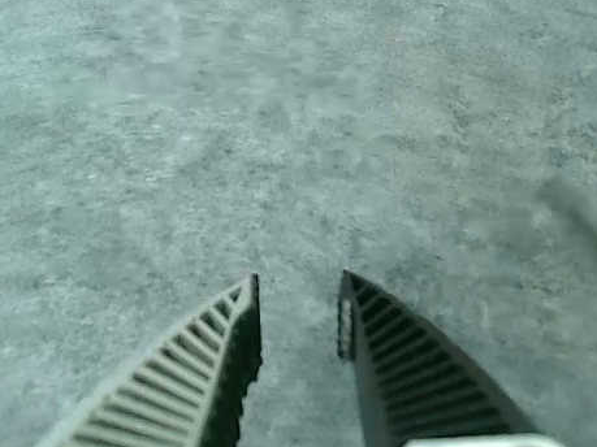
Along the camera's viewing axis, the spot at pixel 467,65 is 20.3 cm out.
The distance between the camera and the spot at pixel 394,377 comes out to 10.3 cm.
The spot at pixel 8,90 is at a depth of 19.2 cm.
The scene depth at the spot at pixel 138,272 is 17.9 cm.
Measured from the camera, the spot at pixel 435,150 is 19.3 cm away.
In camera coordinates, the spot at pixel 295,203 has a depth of 18.6 cm.
